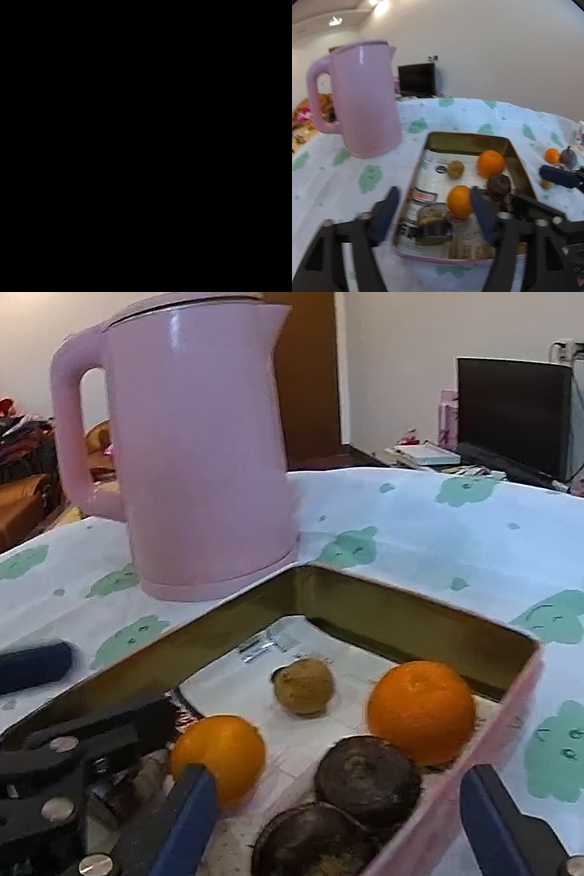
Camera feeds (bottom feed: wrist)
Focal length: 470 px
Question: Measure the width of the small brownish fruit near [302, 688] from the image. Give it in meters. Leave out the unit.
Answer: 0.029

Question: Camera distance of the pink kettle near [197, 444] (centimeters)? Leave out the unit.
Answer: 28.8

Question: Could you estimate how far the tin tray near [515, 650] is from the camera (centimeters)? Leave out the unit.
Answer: 20.5

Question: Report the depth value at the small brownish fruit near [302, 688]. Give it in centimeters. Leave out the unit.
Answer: 21.9

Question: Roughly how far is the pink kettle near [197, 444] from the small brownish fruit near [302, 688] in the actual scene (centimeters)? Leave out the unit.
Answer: 18.8

